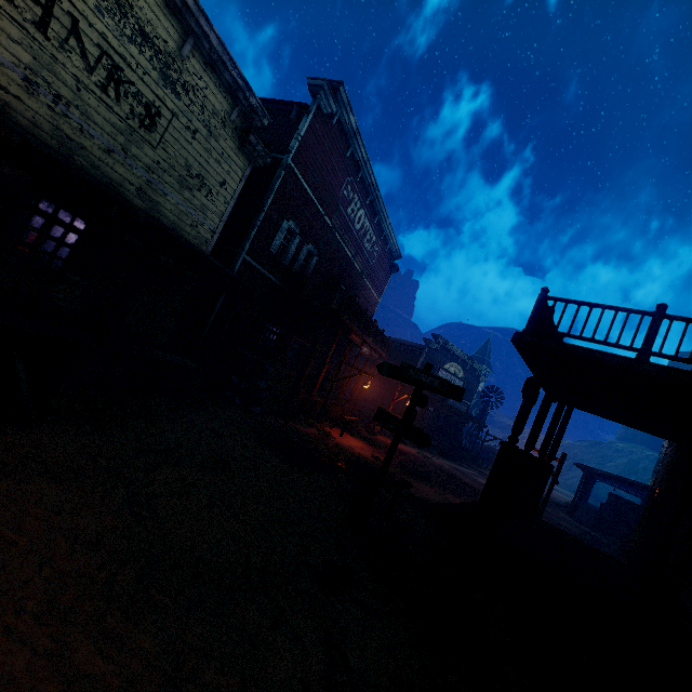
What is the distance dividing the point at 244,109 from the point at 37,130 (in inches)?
217

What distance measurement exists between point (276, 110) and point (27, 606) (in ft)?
51.6

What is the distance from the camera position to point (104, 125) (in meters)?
7.53

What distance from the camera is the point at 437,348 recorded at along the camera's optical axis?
30.0m

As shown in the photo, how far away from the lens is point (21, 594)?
265cm

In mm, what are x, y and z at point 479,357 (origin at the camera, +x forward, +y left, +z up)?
(59188, -22843, -1942)

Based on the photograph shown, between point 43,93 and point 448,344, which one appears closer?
point 43,93

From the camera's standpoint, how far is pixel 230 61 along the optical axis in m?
9.16

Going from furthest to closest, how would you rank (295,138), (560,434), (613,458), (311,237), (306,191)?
(613,458) → (311,237) → (306,191) → (295,138) → (560,434)

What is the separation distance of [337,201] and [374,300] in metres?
10.6

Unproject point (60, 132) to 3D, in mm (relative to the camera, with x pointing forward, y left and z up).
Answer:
(6926, 5725, 4275)

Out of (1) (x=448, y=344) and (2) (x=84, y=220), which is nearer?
(2) (x=84, y=220)

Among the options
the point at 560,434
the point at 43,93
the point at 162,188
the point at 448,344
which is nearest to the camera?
the point at 43,93

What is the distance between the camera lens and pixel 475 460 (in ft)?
96.6

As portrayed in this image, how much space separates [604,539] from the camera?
20750mm

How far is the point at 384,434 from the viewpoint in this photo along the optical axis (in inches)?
888

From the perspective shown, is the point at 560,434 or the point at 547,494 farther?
the point at 547,494

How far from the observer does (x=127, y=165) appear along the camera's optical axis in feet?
26.9

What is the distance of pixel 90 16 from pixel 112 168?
8.65 ft

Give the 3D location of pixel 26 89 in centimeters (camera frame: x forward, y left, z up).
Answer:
(629, 581, 467)

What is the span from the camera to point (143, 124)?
8.18m

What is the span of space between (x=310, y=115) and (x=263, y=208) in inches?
161

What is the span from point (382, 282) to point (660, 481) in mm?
19673
